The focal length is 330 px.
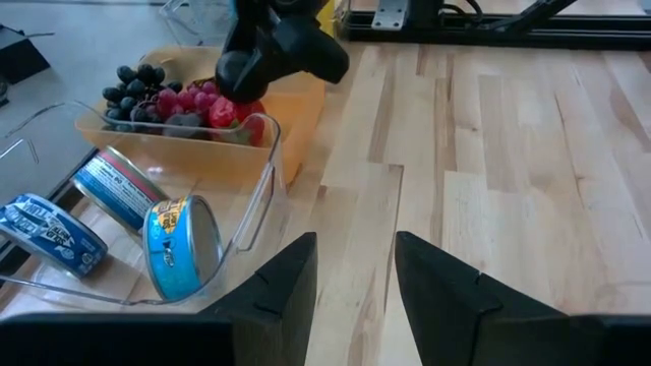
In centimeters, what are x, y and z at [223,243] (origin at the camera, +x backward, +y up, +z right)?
(-32.5, -5.7, -10.4)

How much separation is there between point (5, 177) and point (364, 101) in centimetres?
39.3

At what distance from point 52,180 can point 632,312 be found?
1.790ft

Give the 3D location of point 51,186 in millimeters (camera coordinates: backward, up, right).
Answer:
(-343, -1, -292)

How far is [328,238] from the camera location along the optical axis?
320mm

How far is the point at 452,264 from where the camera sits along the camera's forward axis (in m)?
0.080

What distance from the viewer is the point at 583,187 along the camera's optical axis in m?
0.333

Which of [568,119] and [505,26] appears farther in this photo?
[505,26]

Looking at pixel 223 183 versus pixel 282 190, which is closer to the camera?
pixel 282 190

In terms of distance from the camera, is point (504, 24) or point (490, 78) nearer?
point (490, 78)

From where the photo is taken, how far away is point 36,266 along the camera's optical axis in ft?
1.072

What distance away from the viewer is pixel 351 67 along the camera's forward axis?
51.5cm

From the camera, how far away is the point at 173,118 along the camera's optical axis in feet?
1.233

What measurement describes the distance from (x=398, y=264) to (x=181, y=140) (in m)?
0.294

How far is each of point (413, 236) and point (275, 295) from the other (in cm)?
5.4

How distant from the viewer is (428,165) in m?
0.370

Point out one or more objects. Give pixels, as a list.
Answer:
- clear bin [258,174]

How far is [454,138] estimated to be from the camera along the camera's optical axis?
394 mm
